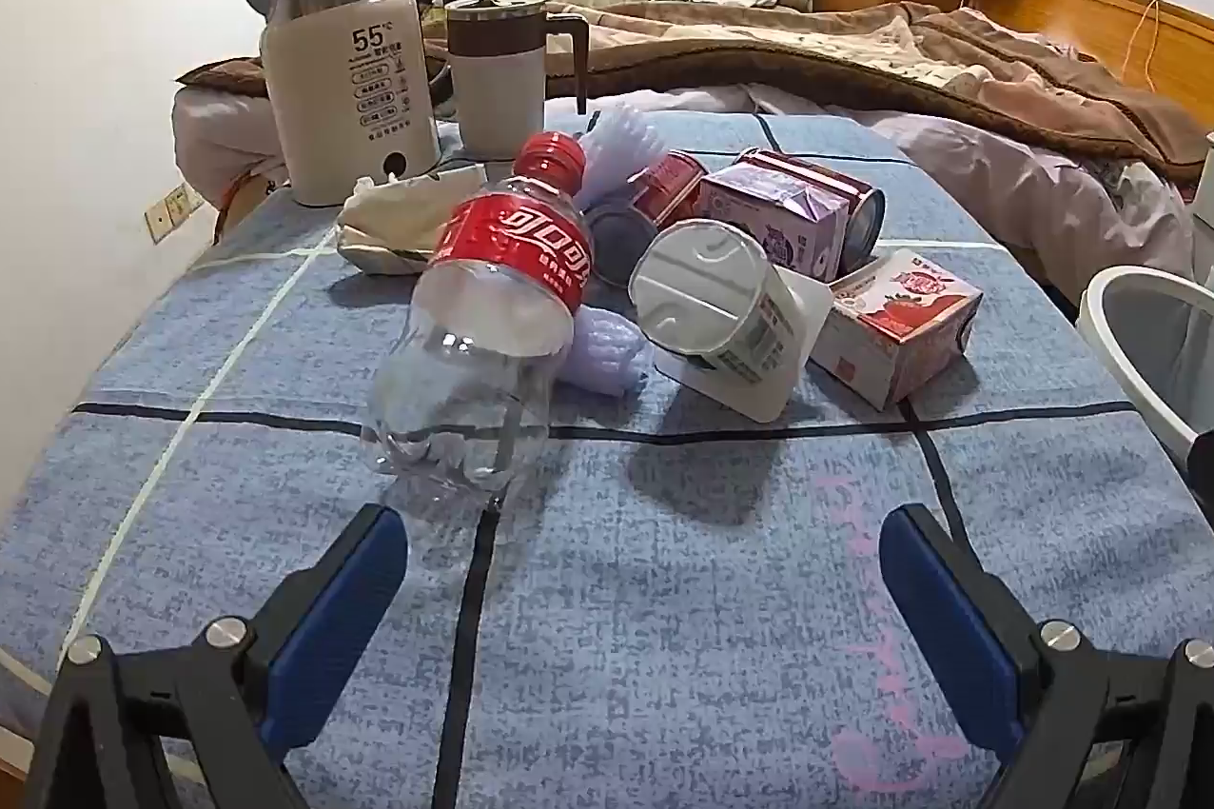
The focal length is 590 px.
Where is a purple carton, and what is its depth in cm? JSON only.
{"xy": [799, 220], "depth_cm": 26.0}
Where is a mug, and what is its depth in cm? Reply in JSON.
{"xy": [498, 35], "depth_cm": 40.5}
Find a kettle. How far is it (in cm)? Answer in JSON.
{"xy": [344, 57], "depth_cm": 35.6}
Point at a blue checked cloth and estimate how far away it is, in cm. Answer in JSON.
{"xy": [709, 719], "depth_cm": 13.1}
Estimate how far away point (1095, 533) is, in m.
0.164
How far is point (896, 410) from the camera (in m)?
0.227
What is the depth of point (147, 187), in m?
1.039
